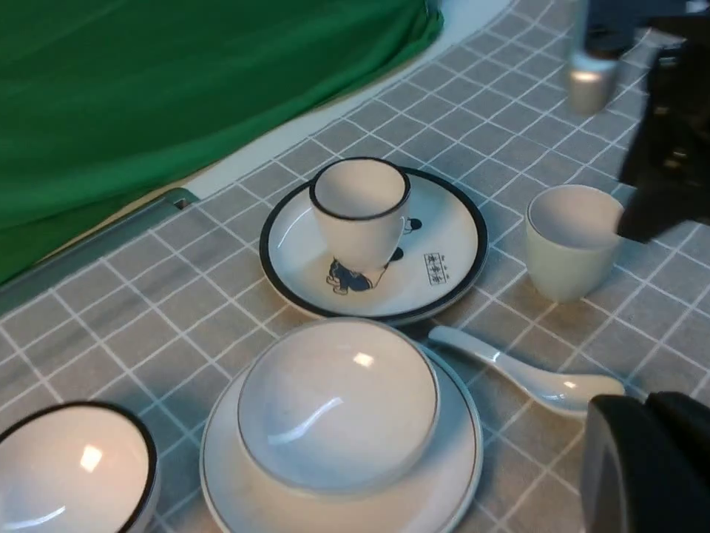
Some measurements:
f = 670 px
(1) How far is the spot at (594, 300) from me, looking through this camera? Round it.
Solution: 53 cm
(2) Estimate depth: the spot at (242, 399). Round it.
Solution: 42 cm
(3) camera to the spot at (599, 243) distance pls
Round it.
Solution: 51 cm
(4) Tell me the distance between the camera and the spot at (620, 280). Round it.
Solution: 54 cm
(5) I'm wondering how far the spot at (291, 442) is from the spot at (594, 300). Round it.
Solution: 27 cm
